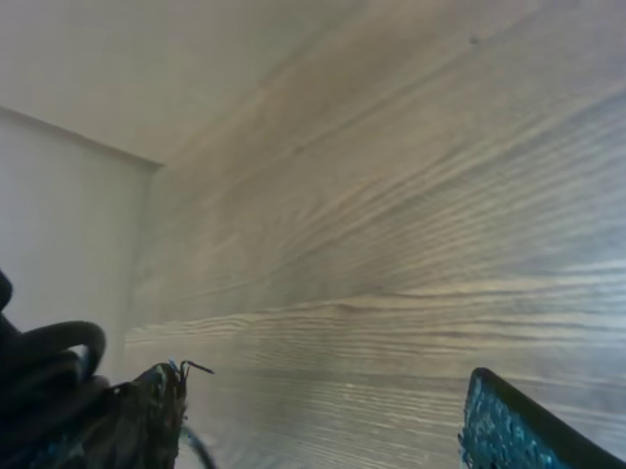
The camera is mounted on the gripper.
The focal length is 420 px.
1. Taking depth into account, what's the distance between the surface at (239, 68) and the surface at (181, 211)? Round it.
distance from the surface at (239, 68) to the surface at (181, 211) is roughly 13 in
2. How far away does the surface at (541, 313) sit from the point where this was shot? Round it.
From the viewpoint of this photo, the surface at (541, 313) is 11 in away.
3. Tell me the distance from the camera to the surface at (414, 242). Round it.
Seen from the camera, the surface at (414, 242) lies at a depth of 15 in.
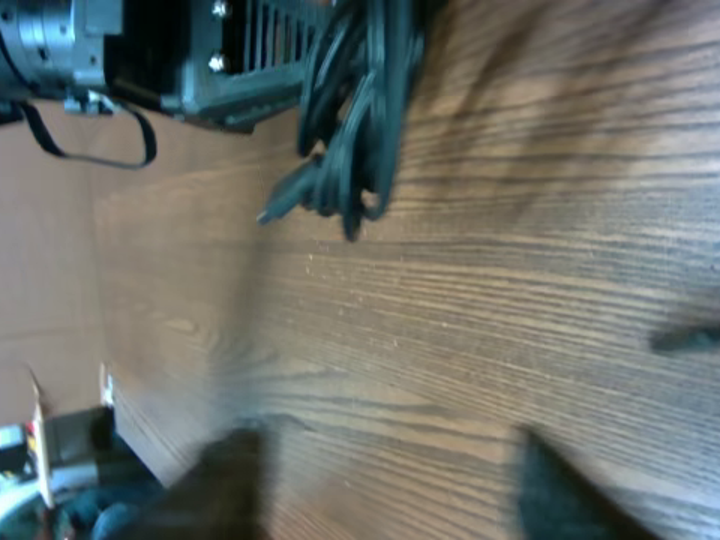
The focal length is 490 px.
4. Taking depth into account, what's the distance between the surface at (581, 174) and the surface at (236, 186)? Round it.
distance from the surface at (581, 174) to the surface at (236, 186) is roughly 13 in
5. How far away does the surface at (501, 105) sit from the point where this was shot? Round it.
From the viewpoint of this photo, the surface at (501, 105) is 9 in away.
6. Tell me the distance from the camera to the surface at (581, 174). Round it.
Seen from the camera, the surface at (581, 174) lies at a depth of 8 in.
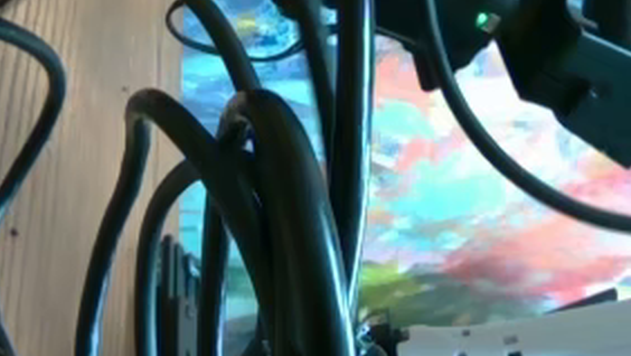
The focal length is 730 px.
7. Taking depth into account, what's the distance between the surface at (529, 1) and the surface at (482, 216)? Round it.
distance from the surface at (529, 1) to the surface at (482, 216) is roughly 48 in
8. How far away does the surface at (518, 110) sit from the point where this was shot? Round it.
From the viewpoint of this photo, the surface at (518, 110) is 46 in away.
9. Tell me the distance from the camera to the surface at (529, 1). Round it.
Seen from the camera, the surface at (529, 1) lies at a depth of 10 in.
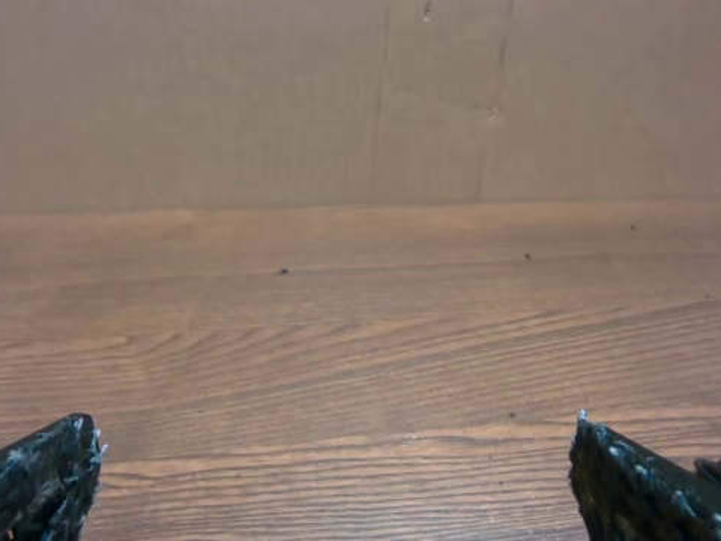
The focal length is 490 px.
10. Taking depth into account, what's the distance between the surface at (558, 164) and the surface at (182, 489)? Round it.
distance from the surface at (558, 164) to the surface at (182, 489) is roughly 24 in
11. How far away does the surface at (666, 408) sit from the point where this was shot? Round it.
From the viewpoint of this photo, the surface at (666, 408) is 14 in away.
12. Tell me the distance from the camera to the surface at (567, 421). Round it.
Seen from the camera, the surface at (567, 421) lies at a depth of 13 in.
